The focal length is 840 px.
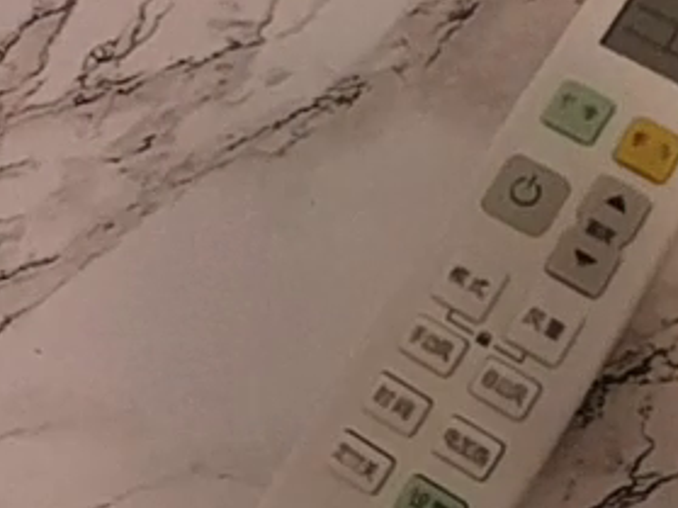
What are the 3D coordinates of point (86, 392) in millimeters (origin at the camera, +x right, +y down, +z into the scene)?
(-52, 27, 165)

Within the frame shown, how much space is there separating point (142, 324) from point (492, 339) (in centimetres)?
7.4

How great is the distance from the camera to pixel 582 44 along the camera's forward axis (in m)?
0.144

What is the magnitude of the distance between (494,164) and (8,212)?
0.112 meters

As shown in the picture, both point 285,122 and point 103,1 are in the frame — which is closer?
point 285,122

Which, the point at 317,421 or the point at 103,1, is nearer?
the point at 317,421

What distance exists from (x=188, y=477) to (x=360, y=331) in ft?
0.143

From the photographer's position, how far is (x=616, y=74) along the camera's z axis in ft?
0.460

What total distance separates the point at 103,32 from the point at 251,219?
0.066 metres

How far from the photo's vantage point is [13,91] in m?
0.195

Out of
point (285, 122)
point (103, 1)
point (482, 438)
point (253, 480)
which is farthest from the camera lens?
point (103, 1)

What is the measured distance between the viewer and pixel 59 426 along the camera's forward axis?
0.540 ft

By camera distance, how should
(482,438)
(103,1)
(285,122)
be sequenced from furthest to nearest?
(103,1) > (285,122) > (482,438)

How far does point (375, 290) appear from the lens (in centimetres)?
15.8

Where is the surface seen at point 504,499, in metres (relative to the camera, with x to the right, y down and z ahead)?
(0.025, 0.038, 0.122)

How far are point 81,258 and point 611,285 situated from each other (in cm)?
10.9

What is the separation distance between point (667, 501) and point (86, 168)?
13.8 cm

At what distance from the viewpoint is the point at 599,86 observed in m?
0.140

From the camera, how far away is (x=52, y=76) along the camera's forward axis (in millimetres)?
193

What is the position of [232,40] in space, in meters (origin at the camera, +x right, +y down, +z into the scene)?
(-0.025, -0.048, 0.184)

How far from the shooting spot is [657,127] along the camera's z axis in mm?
133

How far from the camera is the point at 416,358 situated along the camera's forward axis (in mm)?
132

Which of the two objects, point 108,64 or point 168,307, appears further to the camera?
point 108,64
